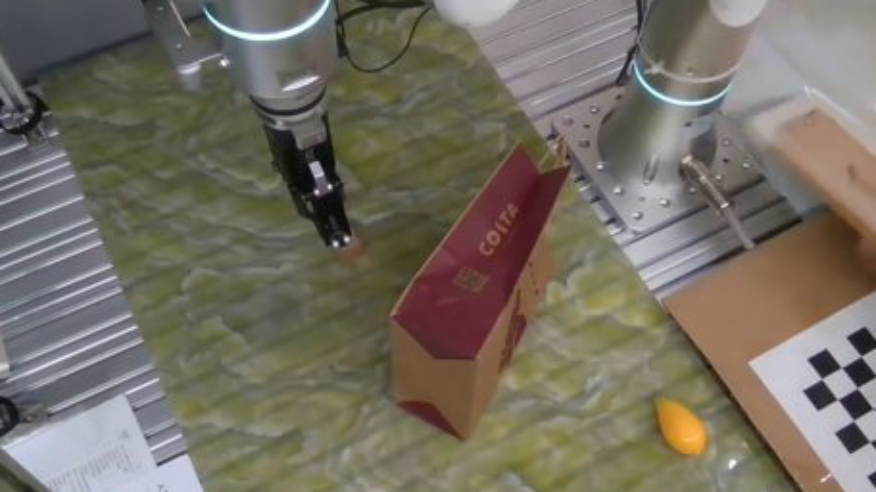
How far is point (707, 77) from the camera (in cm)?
104.2
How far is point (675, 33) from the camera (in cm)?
100.2
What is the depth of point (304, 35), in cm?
69.6
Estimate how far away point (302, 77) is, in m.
0.73
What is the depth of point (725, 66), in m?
1.03
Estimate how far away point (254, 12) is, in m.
0.66
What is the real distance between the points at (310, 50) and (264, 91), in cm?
5.5
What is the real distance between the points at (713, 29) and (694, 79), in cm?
7.9
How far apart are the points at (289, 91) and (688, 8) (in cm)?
47.7
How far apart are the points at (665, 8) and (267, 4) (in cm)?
52.1
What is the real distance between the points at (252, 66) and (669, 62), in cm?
53.2
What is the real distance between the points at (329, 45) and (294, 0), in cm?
7.4
